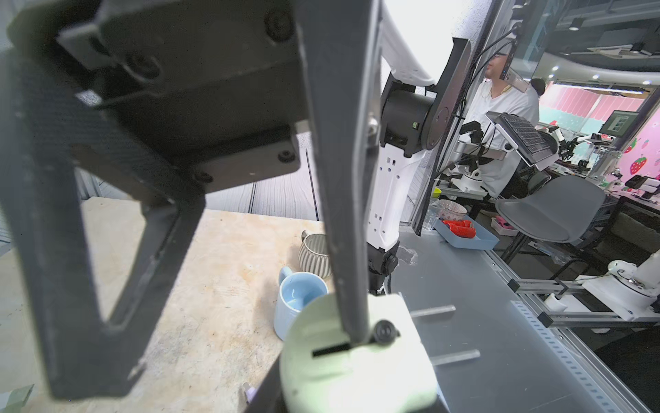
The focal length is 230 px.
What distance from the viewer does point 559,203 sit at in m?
1.261

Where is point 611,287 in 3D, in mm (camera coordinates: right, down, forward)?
(837, 195, 703)

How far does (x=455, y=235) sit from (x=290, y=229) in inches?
22.07

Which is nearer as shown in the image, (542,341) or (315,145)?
(315,145)

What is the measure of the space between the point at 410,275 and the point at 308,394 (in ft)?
2.062

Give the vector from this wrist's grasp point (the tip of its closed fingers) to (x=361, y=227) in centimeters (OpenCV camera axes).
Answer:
(0.6, -4.8, -3.2)

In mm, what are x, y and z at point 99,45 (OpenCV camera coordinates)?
(-64, -44, 62)

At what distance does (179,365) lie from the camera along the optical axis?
0.356 m

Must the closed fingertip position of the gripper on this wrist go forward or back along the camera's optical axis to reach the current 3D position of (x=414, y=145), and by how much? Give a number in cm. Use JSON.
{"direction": "forward", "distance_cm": 21.2}

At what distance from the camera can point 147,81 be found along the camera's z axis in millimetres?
61

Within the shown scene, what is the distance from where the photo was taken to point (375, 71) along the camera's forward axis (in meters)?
0.054

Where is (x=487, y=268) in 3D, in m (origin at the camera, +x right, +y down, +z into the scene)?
(0.484, 0.151, 0.749)

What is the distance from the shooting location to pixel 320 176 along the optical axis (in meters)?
0.058

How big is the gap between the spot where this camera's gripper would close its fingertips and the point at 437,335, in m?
0.499

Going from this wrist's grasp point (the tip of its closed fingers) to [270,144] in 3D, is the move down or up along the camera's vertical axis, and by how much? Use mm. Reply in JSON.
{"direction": "up", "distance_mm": 78}

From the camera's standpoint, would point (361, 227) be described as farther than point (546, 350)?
No

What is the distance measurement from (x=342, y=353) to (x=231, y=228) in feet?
2.133

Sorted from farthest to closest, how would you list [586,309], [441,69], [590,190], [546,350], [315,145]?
[590,190] → [586,309] → [546,350] → [441,69] → [315,145]

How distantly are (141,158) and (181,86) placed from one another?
27 millimetres

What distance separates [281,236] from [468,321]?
1.705 ft

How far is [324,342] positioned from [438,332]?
21.22 inches

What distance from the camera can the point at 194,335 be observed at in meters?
0.395

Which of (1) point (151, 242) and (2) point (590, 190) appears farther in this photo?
(2) point (590, 190)

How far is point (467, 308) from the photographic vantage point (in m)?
0.586

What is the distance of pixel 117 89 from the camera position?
2.86 inches

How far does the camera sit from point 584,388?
475mm

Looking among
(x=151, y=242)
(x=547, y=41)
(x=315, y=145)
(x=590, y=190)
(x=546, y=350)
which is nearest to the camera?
(x=315, y=145)
